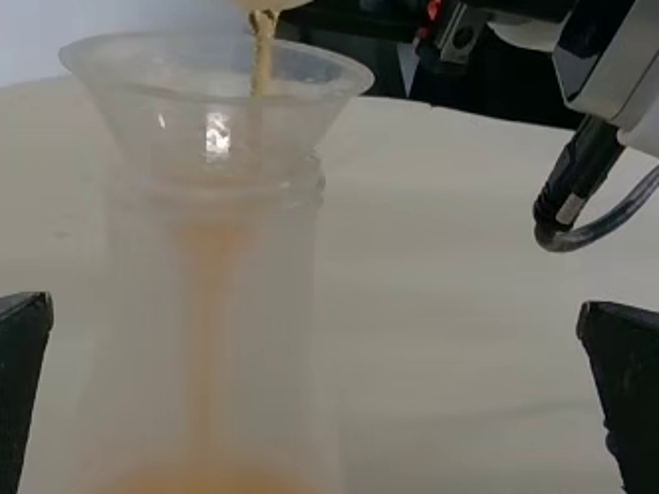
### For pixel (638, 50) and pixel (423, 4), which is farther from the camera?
My answer is pixel (423, 4).

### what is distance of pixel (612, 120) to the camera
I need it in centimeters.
It's 17.2 centimetres away.

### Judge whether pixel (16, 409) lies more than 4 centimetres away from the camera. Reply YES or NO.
YES

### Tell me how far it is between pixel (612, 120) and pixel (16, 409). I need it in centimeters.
Approximately 13.7 centimetres.

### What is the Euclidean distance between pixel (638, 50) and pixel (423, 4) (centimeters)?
I'd say 5.9 centimetres.

